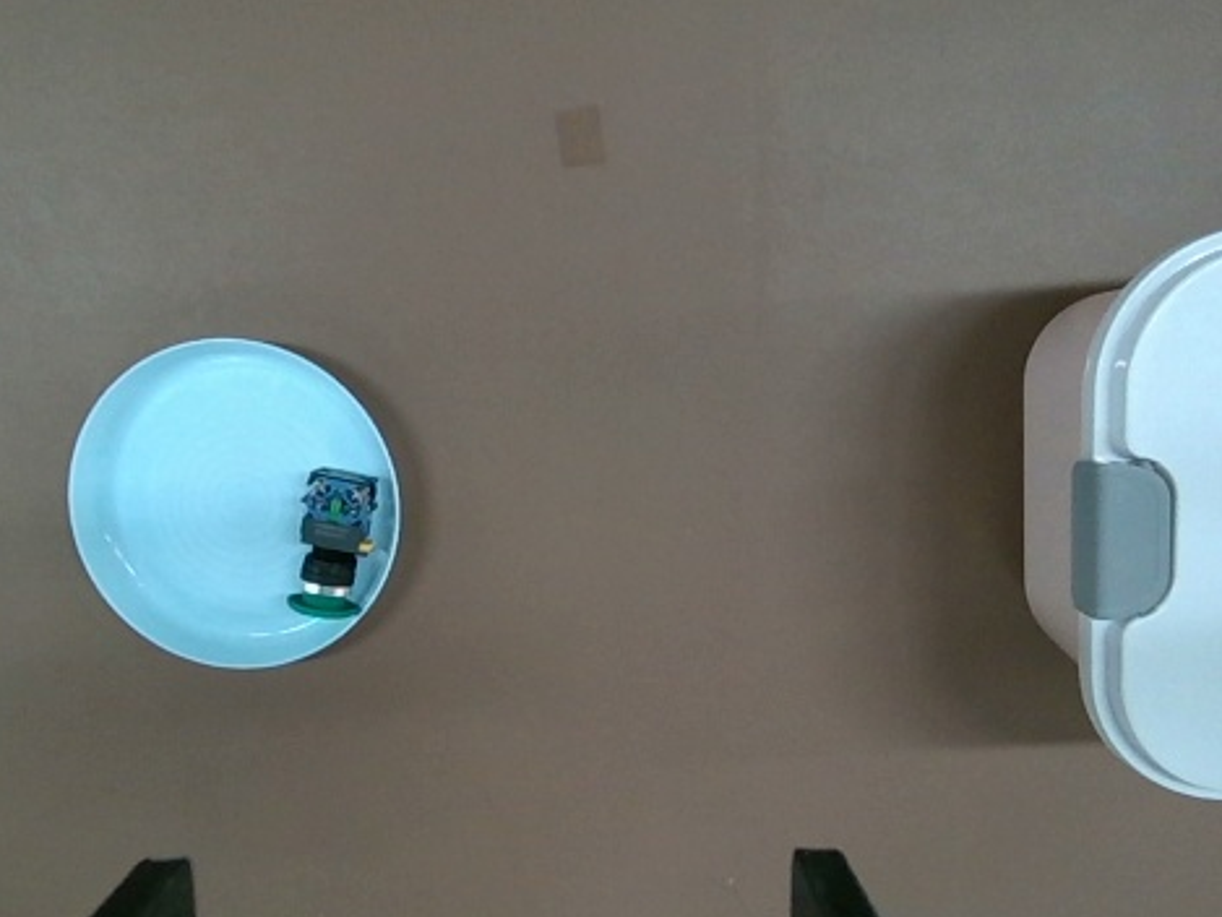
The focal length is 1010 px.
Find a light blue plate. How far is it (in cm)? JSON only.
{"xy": [199, 451], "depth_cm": 56.9}
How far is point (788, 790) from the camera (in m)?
0.59
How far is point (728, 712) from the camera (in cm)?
58.1
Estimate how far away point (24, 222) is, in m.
0.55
